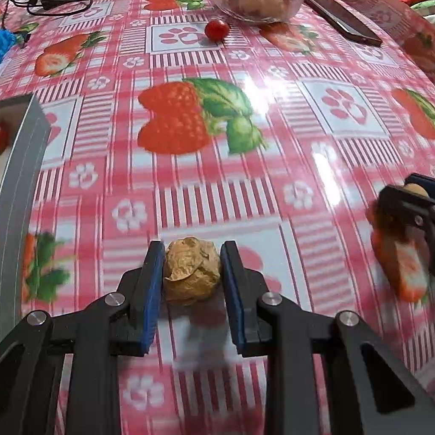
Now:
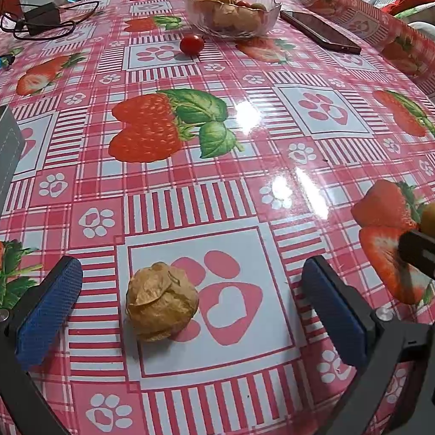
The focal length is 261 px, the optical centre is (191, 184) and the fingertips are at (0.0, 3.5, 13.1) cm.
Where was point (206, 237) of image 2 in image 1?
[233, 234]
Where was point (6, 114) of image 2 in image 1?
[33, 103]
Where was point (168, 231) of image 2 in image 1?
[198, 227]
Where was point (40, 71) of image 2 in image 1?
[59, 50]
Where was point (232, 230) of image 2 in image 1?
[257, 227]
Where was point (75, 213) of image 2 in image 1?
[107, 206]
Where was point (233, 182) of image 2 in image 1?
[258, 180]
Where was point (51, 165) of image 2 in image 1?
[79, 155]
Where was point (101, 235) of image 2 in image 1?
[134, 229]
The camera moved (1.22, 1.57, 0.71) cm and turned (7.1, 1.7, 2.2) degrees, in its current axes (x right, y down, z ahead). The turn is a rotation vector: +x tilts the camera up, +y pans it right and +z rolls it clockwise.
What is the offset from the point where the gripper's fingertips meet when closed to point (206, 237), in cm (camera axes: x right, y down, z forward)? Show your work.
Same point in image 1: (233, 234)
Lens distortion: small
Without the rotation = (233, 234) rotated by (-7.1, -1.7, -2.2) degrees = (229, 267)
Disparity in y = 267 - 237 = 30 px
Pixels from centre = 267 - 184 = 83 px
Depth = (focal length * move down - pixels from centre * move ahead) / disparity = (261 * 1.57 - 83 * 0.71) / 30 = (409.77 - 58.93) / 30 = 350.84 / 30 = 11.7 cm
Right of the camera = (x - centre x) * depth / focal length = (206 - 191) * 11.7 / 261 = 0.7 cm
Down from the camera = (y - centre y) * depth / focal length = (237 - 184) * 11.7 / 261 = 2.4 cm
From the fingertips = (right, down, depth) - fingertips = (0.7, 2.4, 11.7) - (0.0, 3.5, 13.1) = (0.7, -1.1, -1.4) cm
Between the fingers? maybe
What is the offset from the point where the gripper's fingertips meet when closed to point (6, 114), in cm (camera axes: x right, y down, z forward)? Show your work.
Same point in image 1: (33, 103)
Lens distortion: too large to triangulate
Estimated depth ≈ 13.7 cm
Right of the camera ≈ -12.2 cm
Down from the camera ≈ -4.7 cm
From the fingertips = (right, down, depth) - fingertips = (-12.2, -4.7, 13.7) - (0.0, 3.5, 13.1) = (-12.2, -8.2, 0.6) cm
Between the fingers? no
